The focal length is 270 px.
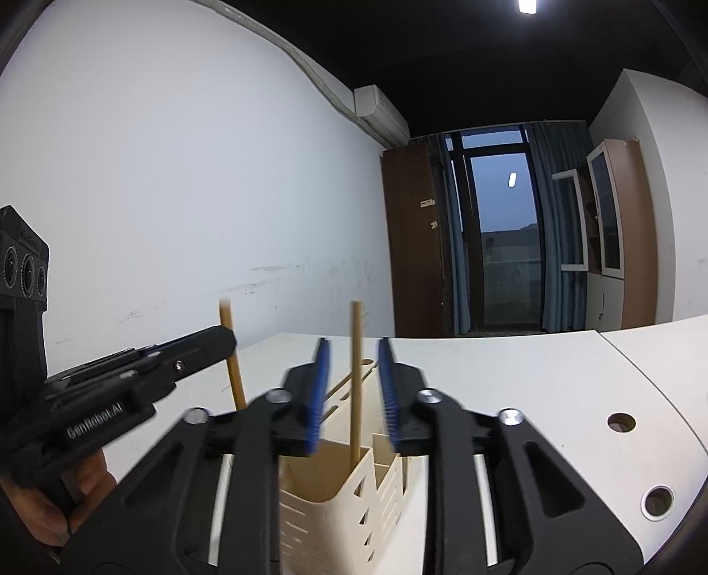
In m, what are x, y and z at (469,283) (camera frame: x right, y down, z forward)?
(1.349, 0.033, 2.947)

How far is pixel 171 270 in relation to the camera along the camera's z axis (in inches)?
27.40

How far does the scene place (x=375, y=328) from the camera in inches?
76.58

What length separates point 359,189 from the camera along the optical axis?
6.008 ft

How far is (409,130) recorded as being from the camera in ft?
9.070

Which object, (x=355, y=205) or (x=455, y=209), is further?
(x=455, y=209)

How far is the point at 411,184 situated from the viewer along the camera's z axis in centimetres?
209.3

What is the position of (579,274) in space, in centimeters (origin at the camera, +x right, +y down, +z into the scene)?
(235.9, -6.2, 209.9)

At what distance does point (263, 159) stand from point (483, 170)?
271.3 cm

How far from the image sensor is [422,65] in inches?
69.73

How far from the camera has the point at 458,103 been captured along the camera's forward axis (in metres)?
2.257

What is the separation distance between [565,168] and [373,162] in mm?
2192

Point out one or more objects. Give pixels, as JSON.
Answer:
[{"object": "wooden chopstick", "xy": [355, 381]}, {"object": "cream utensil holder", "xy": [327, 491]}]

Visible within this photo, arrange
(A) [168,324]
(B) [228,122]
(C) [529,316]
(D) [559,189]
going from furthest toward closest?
(C) [529,316] > (D) [559,189] > (B) [228,122] > (A) [168,324]

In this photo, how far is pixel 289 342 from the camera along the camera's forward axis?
914mm

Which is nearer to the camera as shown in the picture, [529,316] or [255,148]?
[255,148]

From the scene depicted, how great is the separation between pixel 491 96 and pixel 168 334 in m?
3.190

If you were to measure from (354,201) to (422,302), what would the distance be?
0.996 m
